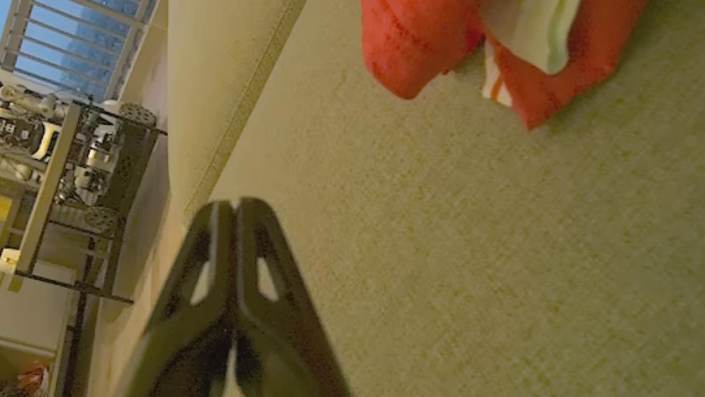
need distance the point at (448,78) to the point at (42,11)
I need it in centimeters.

439.6 centimeters

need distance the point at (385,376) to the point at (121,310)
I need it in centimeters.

252.0 centimeters

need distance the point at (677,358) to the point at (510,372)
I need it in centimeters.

4.7 centimeters

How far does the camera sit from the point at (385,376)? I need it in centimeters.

23.8 centimeters

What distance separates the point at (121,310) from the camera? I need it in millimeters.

2537 millimeters

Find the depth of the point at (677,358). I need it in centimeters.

16.3 centimeters

